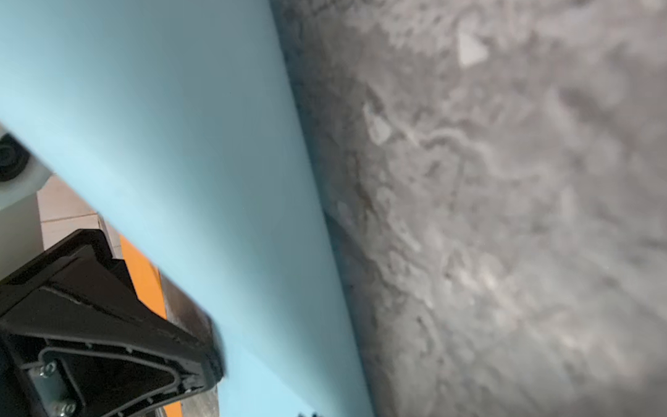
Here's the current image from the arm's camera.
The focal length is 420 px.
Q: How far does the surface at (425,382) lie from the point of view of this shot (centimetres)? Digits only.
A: 6.6
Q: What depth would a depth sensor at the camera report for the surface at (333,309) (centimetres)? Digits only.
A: 7.7
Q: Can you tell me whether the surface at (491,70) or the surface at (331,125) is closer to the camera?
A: surface at (491,70)
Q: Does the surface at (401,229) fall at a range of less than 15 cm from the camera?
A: yes
